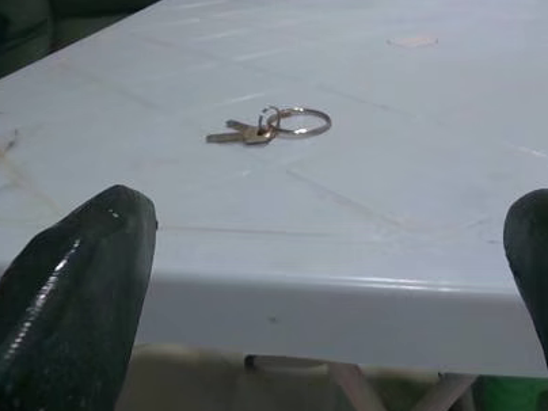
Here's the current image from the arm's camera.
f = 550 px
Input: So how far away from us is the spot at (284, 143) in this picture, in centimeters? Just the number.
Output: 33
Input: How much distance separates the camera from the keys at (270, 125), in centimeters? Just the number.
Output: 35
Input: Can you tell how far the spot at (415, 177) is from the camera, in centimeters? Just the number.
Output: 28
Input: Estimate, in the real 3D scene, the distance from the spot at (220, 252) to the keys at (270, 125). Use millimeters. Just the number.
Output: 138
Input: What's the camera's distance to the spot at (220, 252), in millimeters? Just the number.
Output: 231
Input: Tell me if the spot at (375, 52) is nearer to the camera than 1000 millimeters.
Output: Yes.
